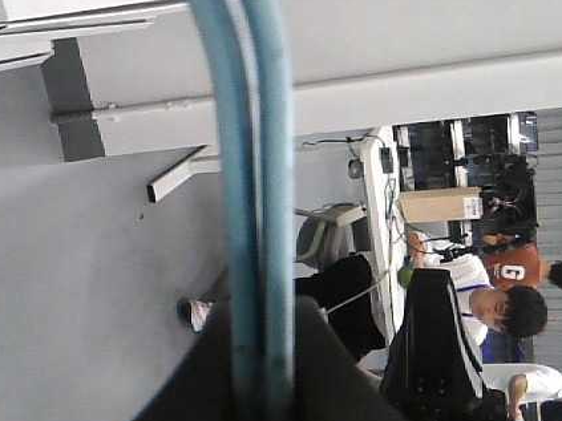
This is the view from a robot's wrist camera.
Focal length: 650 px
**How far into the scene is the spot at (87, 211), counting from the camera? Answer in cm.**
175.4 centimetres

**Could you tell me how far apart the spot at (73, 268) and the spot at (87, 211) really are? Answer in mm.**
163 millimetres

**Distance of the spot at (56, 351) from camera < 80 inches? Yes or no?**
yes

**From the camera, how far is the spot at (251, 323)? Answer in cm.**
9.4 centimetres

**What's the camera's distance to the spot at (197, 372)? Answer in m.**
0.092 metres

